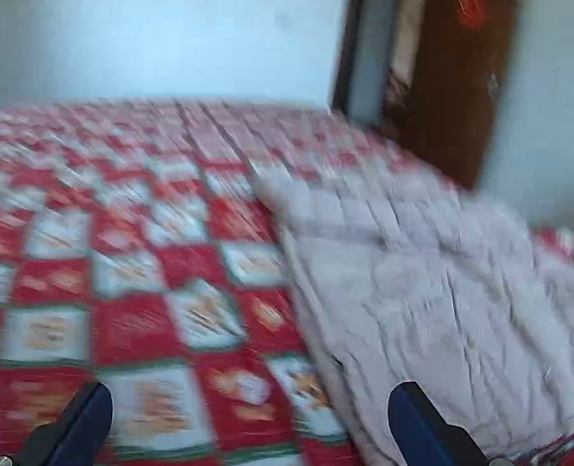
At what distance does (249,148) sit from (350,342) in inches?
26.01

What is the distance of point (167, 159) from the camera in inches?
30.79

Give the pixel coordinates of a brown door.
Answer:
(465, 53)

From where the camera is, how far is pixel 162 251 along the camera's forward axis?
466 millimetres

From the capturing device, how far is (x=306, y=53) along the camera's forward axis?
2380mm

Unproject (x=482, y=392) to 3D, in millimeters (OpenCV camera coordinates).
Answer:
(188, 142, 314)

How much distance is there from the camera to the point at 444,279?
483 mm

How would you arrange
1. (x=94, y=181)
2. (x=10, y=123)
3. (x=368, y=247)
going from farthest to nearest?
1. (x=10, y=123)
2. (x=94, y=181)
3. (x=368, y=247)

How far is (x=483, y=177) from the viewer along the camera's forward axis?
8.238 ft

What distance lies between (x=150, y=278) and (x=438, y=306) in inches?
12.94

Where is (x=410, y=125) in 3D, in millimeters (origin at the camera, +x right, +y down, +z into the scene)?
(1005, -884, 2991)

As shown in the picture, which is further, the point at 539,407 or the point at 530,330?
the point at 530,330

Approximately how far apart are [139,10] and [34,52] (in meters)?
0.635

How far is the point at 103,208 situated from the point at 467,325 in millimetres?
521

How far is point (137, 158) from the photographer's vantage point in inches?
30.05

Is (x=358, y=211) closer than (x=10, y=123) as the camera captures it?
Yes

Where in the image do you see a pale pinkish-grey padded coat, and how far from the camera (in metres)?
[446, 298], 0.443 metres

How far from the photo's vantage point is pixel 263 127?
3.783ft

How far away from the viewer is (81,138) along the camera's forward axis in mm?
877
